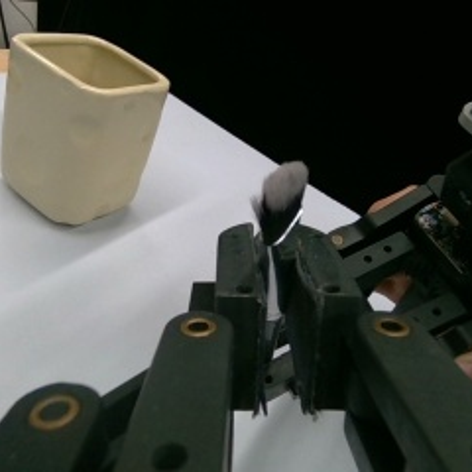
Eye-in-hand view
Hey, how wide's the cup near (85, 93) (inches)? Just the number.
3.8
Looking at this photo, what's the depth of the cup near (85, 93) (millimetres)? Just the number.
239
